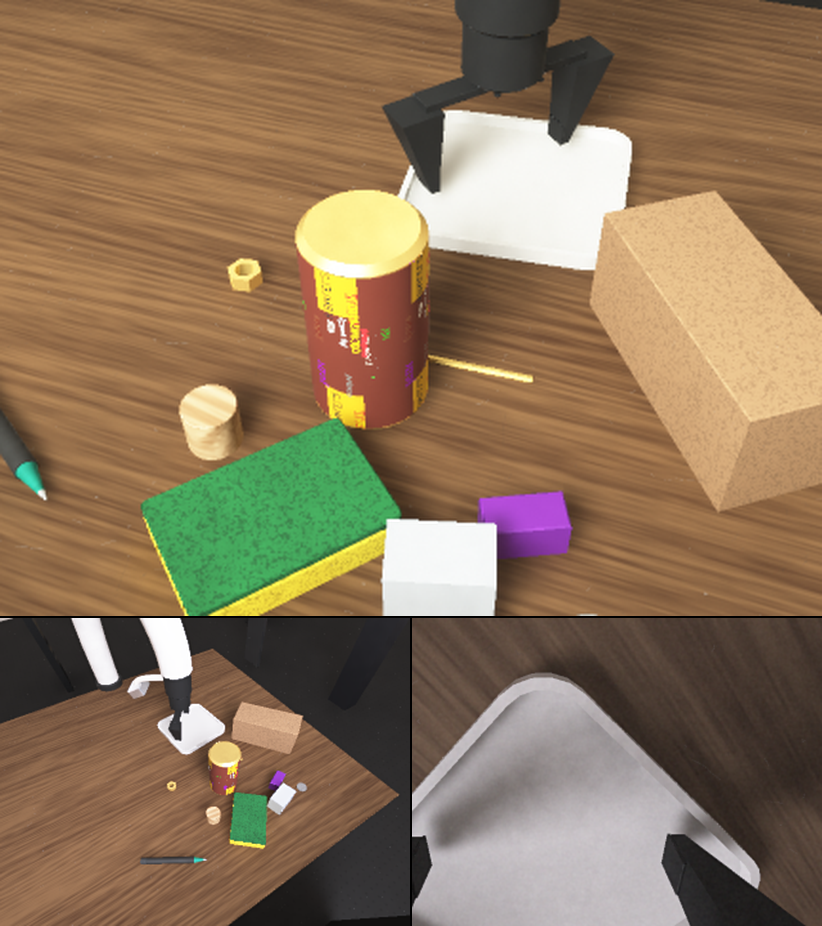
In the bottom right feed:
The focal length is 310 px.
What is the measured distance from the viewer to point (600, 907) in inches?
6.56

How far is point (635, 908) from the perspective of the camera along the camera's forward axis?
17.2cm

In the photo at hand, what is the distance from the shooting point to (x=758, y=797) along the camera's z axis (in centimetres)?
15.9

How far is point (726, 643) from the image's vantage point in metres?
0.123

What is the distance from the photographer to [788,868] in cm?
18.4

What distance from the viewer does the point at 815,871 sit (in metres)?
0.188

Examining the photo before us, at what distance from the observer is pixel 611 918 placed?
0.172 meters

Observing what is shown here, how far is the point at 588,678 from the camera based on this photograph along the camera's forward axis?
0.382ft
